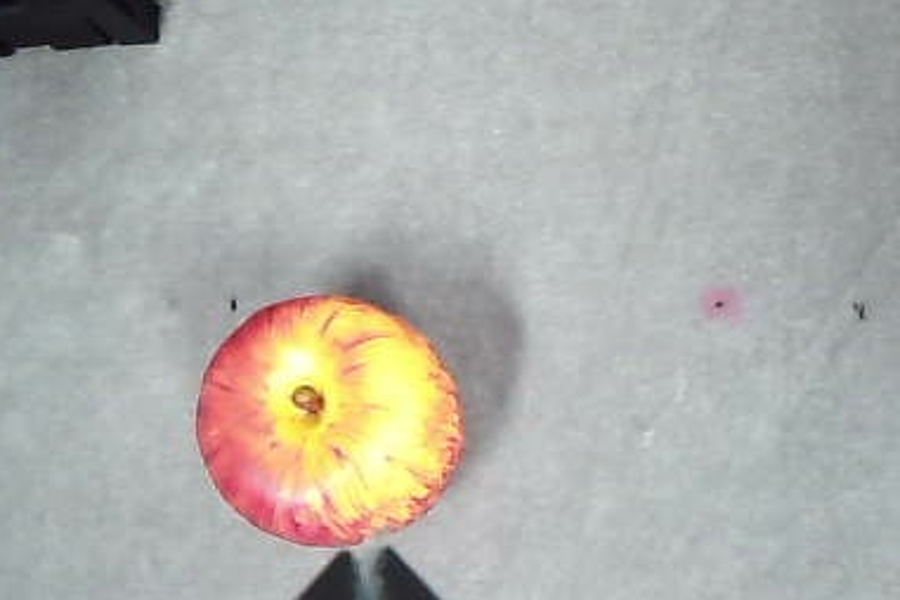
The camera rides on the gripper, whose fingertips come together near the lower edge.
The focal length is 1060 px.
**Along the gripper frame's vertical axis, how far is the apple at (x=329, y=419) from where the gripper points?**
45 millimetres down

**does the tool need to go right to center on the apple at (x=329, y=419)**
no

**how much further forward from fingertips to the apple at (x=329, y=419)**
around 152 millimetres

